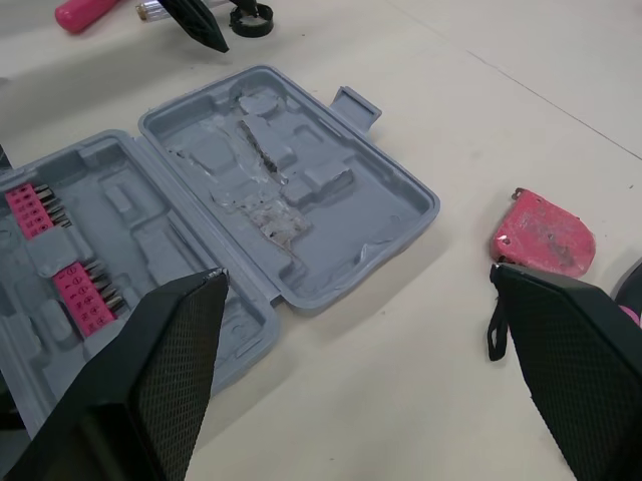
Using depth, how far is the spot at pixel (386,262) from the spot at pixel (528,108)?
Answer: ~0.209 metres
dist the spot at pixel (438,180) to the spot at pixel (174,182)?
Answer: ~0.186 metres
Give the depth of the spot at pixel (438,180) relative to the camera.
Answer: ~0.288 metres
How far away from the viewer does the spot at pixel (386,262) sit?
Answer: ~0.249 metres
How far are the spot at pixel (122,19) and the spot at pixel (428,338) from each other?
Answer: ~0.420 metres
